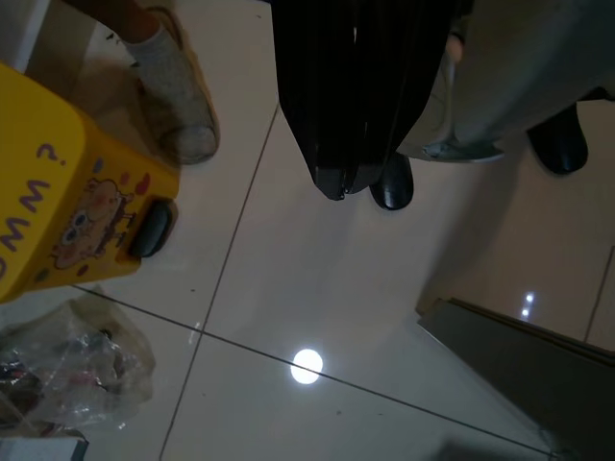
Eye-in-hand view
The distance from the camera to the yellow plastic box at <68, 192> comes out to 39.2 centimeters.
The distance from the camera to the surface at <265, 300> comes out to 64.9 centimeters.
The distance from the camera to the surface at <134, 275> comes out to 66.4 centimeters.
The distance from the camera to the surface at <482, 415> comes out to 61.4 centimeters.
